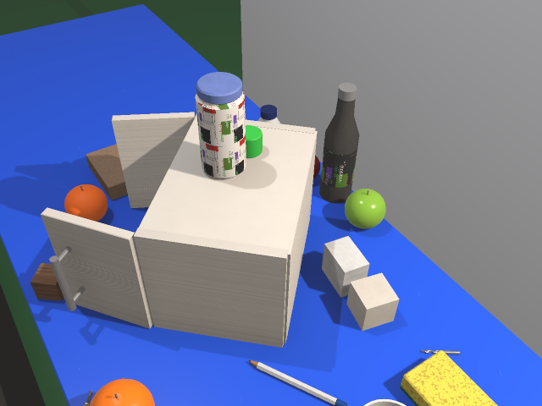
Q: I need to know if the pencil located at 298,384 is closer than 200 centimeters to the camera. Answer yes or no.
A: yes
Q: I need to know if the cube located at 372,301 is closer than 100 centimeters to the camera. Answer yes or no.
A: yes
Q: I need to know if the surface at 174,273 is closer than 100 centimeters to the camera. Answer yes or no.
A: yes
